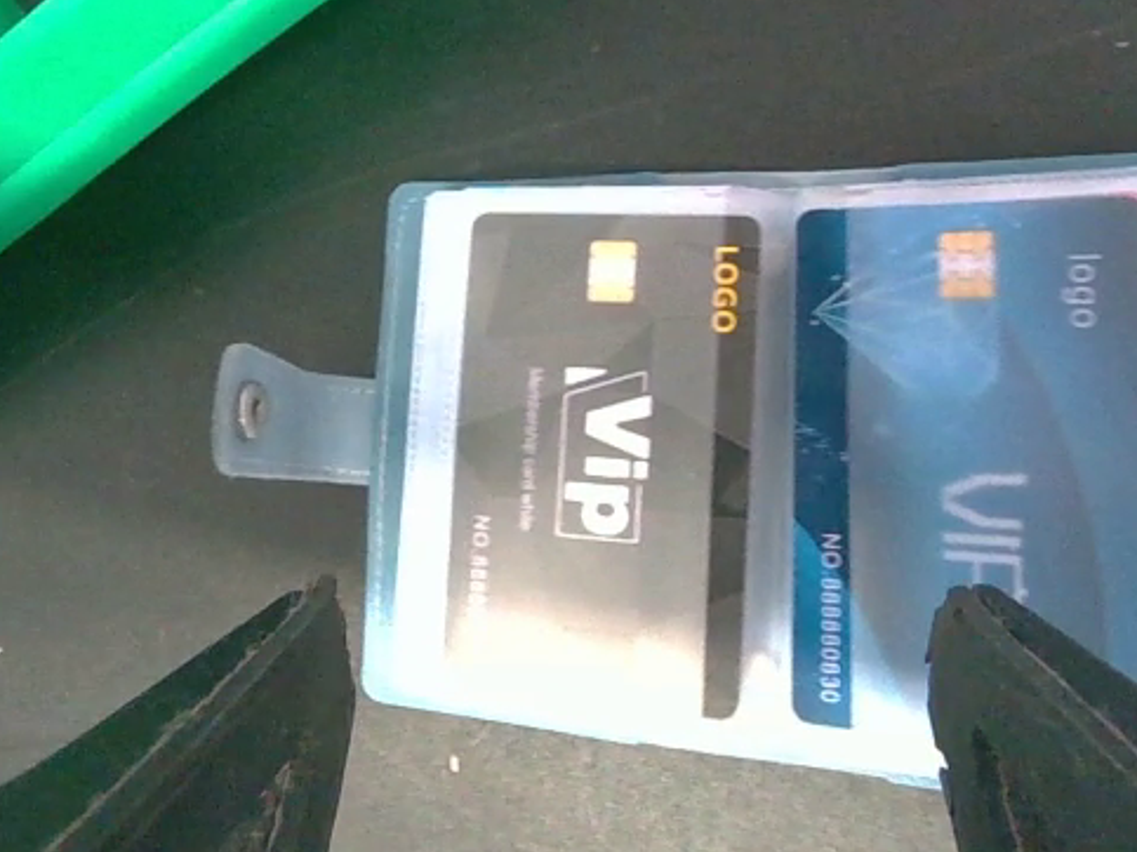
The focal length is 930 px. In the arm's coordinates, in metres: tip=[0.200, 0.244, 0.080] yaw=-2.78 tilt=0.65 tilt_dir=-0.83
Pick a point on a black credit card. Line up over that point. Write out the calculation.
Black credit card: at (601, 493)
Spot straight below the gripper: (740, 570)
Offset right in the picture ≈ -0.024 m
Offset up in the picture ≈ 0.012 m
Picture right, in the arm's axes = (cos(yaw), sin(yaw)) = (cos(-2.78), sin(-2.78)) = (-0.935, -0.354)
Picture up, in the arm's axes = (-sin(yaw), cos(yaw)) = (0.354, -0.935)
Move = offset right · picture right + offset up · picture up = -0.024 · (-0.935, -0.354) + 0.012 · (0.354, -0.935) = (0.027, -0.003) m
New position = tip + move = (0.200, 0.244) + (0.027, -0.003) = (0.227, 0.241) m
Distance to move = √(0.027² + (-0.003)²) = 0.027 m
Lined up before the move (within 0.02 m)? 0.027 ≥ 0.02, so no
